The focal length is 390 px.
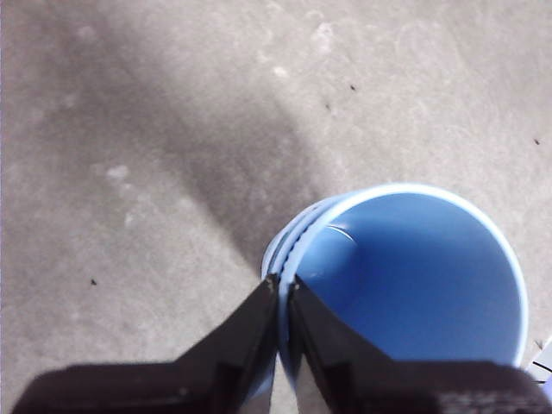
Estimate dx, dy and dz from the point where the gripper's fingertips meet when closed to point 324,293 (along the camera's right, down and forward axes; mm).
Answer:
(23, 19, 95)

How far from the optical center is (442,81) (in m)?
0.307

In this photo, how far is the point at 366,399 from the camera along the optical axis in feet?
0.171

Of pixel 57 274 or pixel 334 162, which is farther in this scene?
pixel 334 162

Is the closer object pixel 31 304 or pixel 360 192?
pixel 360 192

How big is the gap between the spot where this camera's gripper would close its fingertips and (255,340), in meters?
0.036

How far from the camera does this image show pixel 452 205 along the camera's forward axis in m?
0.136

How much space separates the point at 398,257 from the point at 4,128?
23.6 centimetres

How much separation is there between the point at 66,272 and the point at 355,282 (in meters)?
0.170

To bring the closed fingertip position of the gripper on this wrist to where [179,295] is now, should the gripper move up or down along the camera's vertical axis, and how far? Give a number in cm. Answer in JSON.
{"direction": "down", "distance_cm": 2.6}

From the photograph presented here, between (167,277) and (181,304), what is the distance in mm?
19

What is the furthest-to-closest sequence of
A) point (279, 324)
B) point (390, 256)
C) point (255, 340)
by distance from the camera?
point (390, 256), point (279, 324), point (255, 340)

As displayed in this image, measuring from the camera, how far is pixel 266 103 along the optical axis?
273 millimetres

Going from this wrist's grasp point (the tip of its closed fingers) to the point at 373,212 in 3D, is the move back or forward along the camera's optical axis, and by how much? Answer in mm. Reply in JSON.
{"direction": "forward", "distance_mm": 58}

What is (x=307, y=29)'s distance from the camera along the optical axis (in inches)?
11.18

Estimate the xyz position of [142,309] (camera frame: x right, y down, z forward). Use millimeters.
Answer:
(-87, 63, 244)

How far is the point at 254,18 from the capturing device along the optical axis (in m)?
0.275

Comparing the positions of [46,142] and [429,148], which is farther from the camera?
[429,148]

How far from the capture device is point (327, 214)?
0.120 meters

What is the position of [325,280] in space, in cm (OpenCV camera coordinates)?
(2.4, 4.1, 22.1)

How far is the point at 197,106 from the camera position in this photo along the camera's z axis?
0.856 feet

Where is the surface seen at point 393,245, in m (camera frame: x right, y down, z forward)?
(0.053, 0.018, 0.189)

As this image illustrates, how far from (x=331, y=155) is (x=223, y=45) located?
10.6 centimetres

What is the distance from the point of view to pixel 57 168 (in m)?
0.238

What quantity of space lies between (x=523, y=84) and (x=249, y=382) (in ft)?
1.143

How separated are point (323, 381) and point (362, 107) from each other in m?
0.247

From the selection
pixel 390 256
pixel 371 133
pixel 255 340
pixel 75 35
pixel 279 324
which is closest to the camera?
pixel 255 340
